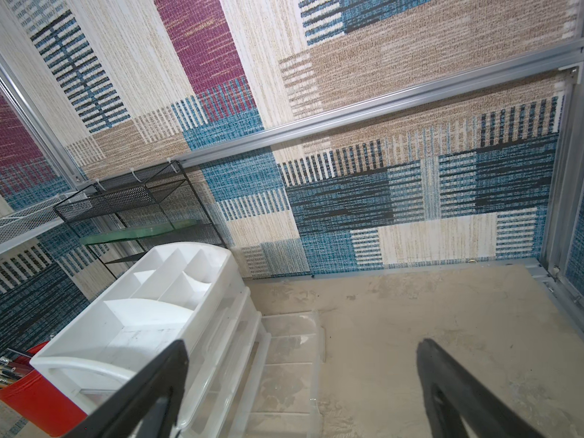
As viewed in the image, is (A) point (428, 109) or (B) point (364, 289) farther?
(B) point (364, 289)

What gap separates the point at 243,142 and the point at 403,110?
34.9cm

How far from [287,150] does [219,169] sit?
0.20 meters

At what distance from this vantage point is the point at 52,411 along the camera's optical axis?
52.5 centimetres

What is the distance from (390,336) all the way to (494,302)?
8.55 inches

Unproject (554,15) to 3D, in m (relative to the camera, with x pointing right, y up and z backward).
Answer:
(0.413, 0.297, -0.364)

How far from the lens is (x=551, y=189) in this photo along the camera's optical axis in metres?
0.47

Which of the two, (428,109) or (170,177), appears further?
(170,177)

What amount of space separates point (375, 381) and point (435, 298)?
218mm

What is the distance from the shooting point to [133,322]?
1.380 ft

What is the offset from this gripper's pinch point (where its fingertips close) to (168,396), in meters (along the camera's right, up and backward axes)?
(-0.047, -0.006, 0.010)

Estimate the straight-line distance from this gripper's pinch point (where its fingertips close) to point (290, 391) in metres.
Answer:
0.44

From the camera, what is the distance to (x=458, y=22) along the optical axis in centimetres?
40.2

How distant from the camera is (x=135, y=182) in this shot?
69.8 cm

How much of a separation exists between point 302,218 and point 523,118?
0.50 m

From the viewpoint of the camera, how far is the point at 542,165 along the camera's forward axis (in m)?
0.46

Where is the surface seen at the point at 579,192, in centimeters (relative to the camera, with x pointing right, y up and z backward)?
(53.3, 4.6, -43.1)

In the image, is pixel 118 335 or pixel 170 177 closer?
pixel 118 335

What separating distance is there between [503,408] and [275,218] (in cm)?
63.9

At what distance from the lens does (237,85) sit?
53.6 cm

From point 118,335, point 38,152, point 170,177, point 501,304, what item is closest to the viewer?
point 118,335

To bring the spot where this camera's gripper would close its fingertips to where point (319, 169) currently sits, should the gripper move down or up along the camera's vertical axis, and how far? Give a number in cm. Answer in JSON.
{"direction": "up", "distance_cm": 16.3}

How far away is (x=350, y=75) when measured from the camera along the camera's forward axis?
47.5 centimetres

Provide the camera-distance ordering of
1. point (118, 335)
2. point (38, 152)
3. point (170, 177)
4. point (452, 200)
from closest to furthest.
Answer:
point (118, 335)
point (452, 200)
point (170, 177)
point (38, 152)

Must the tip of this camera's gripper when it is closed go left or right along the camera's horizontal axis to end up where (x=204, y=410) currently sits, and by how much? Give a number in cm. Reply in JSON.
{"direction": "left", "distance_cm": 13.0}

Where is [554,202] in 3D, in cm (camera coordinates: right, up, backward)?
(53.0, 3.1, -47.1)

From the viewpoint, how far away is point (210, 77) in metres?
0.54
